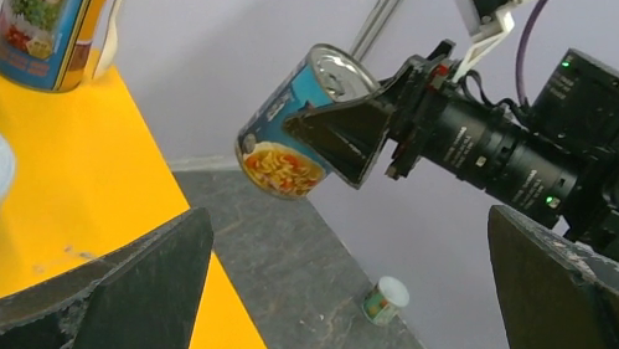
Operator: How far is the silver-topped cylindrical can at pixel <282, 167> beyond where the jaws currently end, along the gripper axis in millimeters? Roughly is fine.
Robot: 163
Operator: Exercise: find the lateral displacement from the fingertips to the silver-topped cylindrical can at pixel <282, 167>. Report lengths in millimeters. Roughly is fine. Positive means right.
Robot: -55
